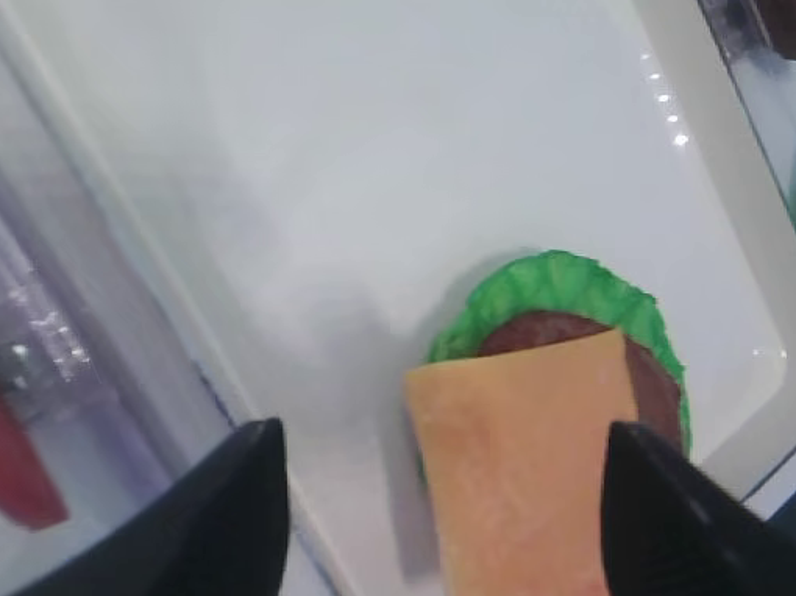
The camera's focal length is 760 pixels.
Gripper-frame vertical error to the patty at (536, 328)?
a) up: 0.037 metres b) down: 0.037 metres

b)

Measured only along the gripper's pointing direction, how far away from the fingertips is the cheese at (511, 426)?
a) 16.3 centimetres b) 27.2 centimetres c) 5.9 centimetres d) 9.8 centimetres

d)

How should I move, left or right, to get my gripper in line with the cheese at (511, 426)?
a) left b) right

b)

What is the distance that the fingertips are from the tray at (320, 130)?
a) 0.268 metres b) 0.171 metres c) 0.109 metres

b)

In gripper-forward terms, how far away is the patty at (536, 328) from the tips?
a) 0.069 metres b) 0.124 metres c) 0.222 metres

b)

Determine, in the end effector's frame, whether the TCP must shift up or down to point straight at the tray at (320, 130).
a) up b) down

a)

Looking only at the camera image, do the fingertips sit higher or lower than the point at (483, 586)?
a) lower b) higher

b)

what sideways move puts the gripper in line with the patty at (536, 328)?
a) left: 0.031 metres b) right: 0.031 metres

b)

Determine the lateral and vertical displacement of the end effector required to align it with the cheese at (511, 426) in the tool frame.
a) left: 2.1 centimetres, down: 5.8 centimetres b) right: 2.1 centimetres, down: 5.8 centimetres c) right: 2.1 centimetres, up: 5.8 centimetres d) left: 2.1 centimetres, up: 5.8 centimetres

b)

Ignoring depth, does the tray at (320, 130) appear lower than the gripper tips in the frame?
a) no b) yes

a)

